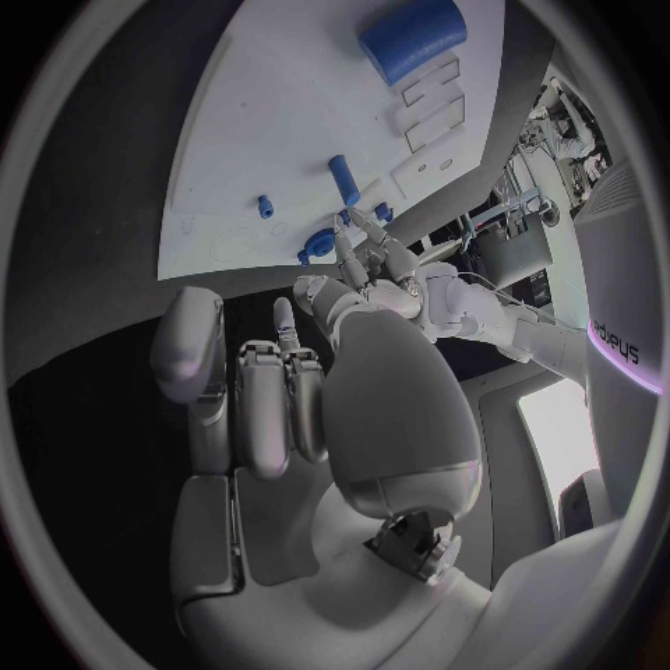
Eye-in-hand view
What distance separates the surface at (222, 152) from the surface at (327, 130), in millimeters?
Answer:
79
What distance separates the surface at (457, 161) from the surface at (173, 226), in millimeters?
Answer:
384
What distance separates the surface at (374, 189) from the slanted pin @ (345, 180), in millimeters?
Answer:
112
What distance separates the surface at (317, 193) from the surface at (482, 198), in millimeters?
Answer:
616
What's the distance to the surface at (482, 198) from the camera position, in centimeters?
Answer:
43.3
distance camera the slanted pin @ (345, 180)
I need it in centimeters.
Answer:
14.3
